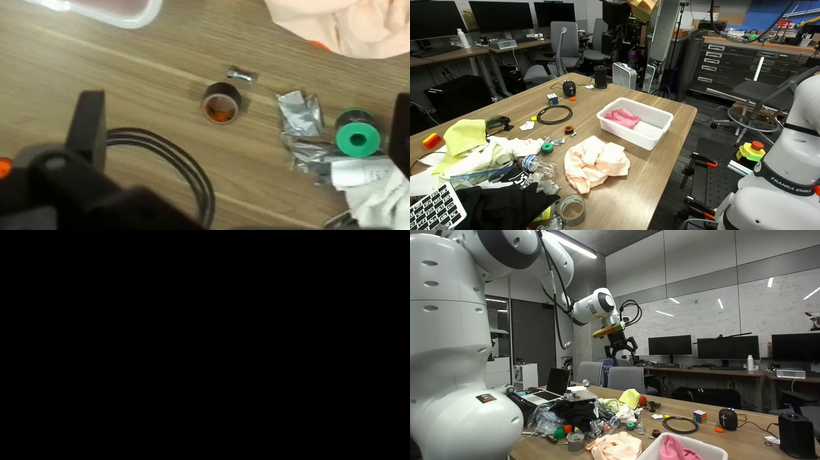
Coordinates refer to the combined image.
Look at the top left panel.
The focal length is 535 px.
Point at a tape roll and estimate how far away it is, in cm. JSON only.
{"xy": [221, 103], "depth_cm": 68.2}
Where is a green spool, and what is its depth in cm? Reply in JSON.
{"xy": [358, 133], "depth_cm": 64.2}
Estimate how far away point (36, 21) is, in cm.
71.5
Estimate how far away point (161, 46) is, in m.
0.681
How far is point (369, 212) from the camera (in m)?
0.668
